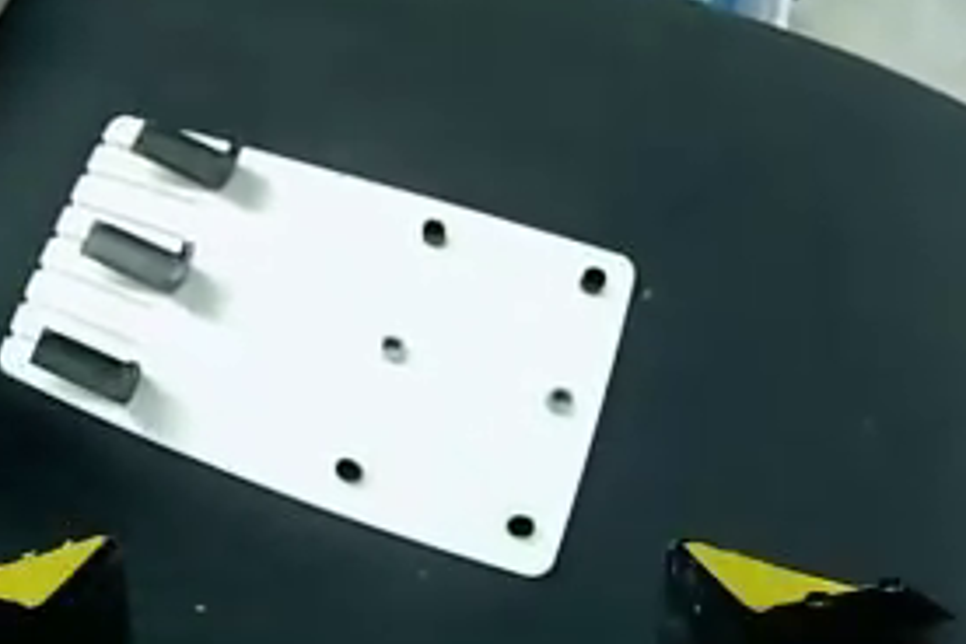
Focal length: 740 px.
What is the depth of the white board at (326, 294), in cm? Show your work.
Actual size ≈ 15.9 cm
Edges: (269, 489), (361, 180)
Size in the image = √((361 - 269)² + (489 - 180)²) = 322 px
Depth = focal length × actual size / size in the image = 740 × 15.9 / 322 = 36.5 cm
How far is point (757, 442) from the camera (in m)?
0.325
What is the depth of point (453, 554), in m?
0.319
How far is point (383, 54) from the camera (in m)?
0.413
